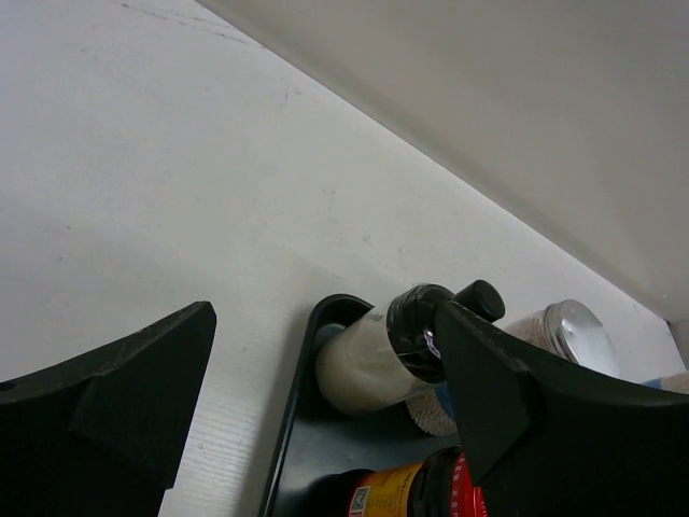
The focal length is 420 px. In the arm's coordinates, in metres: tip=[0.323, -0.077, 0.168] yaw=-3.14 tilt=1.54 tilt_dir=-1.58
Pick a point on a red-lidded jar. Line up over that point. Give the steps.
Red-lidded jar: pixel (434, 487)
Going straight down, the gripper lands at: (187, 424)
Gap right in the image ≈ 0.084 m
Gap up in the image ≈ -0.043 m
Image right, in the arm's axes = (cos(yaw), sin(yaw)) = (cos(-3.14), sin(-3.14)) = (-1.000, -0.002)
Image up, in the arm's axes = (-sin(yaw), cos(yaw)) = (0.002, -1.000)
Move = gap right · image right + gap up · image up = 0.084 · (-1.000, -0.002) + (-0.043) · (0.002, -1.000) = (-0.084, 0.043) m
Target = tip + move = (0.323, -0.077) + (-0.084, 0.043) = (0.239, -0.034) m
Distance to move = √((-0.084)² + 0.043²) = 0.094 m
Lined up before the move (within 0.02 m)? 0.094 ≥ 0.02, so no
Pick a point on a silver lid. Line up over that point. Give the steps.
Silver lid: pixel (577, 334)
Going straight down, the gripper lands at: (187, 424)
Gap right in the image ≈ 0.181 m
Gap up in the image ≈ 0.044 m
Image right, in the arm's axes = (cos(yaw), sin(yaw)) = (cos(-3.14), sin(-3.14)) = (-1.000, -0.002)
Image up, in the arm's axes = (-sin(yaw), cos(yaw)) = (0.002, -1.000)
Move = gap right · image right + gap up · image up = 0.181 · (-1.000, -0.002) + 0.044 · (0.002, -1.000) = (-0.181, -0.044) m
Target = tip + move = (0.323, -0.077) + (-0.181, -0.044) = (0.142, -0.121) m
Distance to move = √((-0.181)² + (-0.044)²) = 0.186 m
Lined up before the move (within 0.02 m)? 0.186 ≥ 0.02, so no
